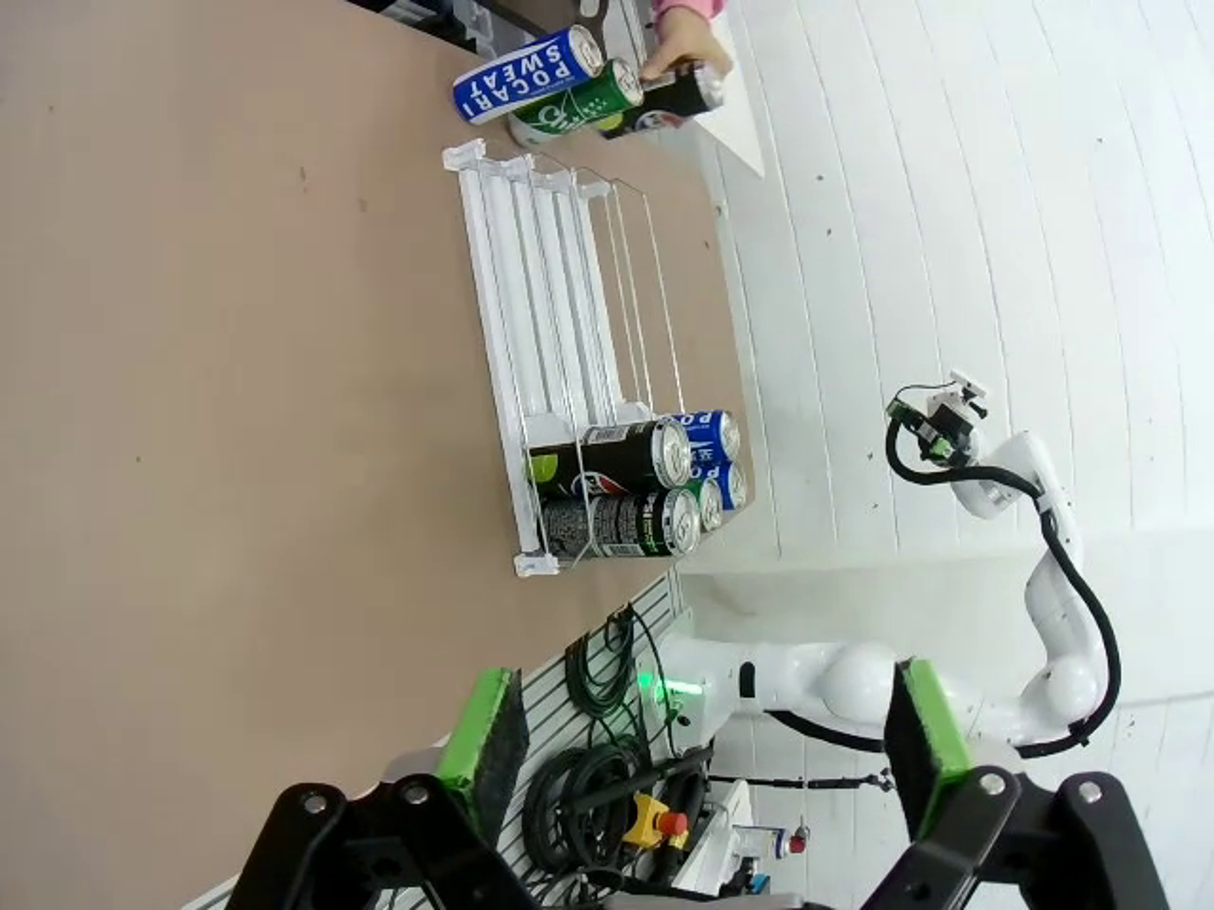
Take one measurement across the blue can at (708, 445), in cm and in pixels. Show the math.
Actual size ≈ 5.1 cm
Edge pixels: (705, 413), (710, 464)
Size in pixels = √((710 - 705)² + (464 - 413)²) = 51 px
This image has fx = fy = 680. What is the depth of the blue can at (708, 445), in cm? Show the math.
Depth = focal length × actual size / size in pixels = 680 × 5.1 / 51 = 68.0 cm
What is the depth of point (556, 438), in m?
0.598
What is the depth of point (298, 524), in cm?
40.2
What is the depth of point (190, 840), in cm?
30.2
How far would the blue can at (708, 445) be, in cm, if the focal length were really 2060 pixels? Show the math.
Depth = focal length × actual size / size in pixels = 2060 × 5.1 / 51 = 206.0 cm
